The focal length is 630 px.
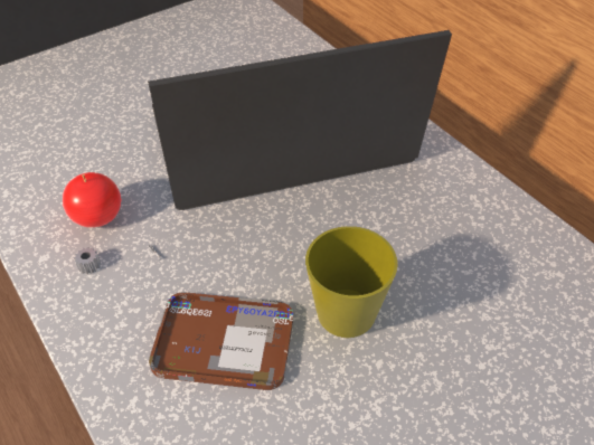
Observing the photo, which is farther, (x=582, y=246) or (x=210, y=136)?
(x=582, y=246)

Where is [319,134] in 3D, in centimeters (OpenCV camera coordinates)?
(2.6, -10.4, 75.0)

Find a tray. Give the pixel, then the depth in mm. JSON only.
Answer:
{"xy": [223, 341], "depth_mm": 663}

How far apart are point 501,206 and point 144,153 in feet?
1.55

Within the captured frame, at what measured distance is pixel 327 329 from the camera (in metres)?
0.67

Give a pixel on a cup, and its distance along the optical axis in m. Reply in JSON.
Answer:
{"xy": [349, 273], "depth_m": 0.690}

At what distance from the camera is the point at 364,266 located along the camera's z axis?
2.220 ft

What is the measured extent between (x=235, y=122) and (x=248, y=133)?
26 millimetres

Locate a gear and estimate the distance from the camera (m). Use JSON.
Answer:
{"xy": [87, 261], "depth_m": 0.716}

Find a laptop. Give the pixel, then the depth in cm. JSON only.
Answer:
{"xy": [297, 117], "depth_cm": 71.6}

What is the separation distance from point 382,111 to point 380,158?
0.285 feet

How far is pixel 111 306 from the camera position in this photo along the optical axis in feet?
2.29

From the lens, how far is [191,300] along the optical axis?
2.291 ft

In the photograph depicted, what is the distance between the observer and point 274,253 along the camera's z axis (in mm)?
746

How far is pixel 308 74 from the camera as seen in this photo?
0.67 m

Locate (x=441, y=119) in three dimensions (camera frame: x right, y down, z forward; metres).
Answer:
(0.251, -0.180, 1.109)

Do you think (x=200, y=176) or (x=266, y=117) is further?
(x=200, y=176)

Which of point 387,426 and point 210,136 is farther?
point 210,136

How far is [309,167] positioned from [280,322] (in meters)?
0.21

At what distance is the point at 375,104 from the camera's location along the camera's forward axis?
0.74 meters

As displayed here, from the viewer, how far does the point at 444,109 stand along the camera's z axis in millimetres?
1090
